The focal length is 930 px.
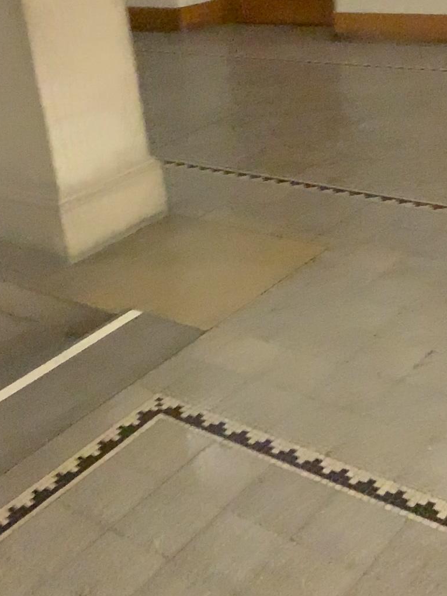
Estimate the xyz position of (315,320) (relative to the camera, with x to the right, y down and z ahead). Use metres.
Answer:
(0.31, 0.07, 3.14)

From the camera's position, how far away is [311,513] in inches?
90.5

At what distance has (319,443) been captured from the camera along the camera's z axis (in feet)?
8.34

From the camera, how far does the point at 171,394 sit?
283cm

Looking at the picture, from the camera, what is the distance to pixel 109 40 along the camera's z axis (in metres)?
3.74

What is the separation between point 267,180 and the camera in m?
4.40

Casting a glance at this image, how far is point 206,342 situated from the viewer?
10.1 feet

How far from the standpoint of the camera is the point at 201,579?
2.15 metres

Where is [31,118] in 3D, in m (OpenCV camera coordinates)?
(-0.75, -0.70, 3.58)

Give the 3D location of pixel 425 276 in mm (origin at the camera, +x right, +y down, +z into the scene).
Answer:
(720, -76, 3313)

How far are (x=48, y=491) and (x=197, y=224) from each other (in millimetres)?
1753

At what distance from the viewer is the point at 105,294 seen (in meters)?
3.52

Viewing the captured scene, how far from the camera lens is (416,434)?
252cm

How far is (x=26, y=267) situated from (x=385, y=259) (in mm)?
1473
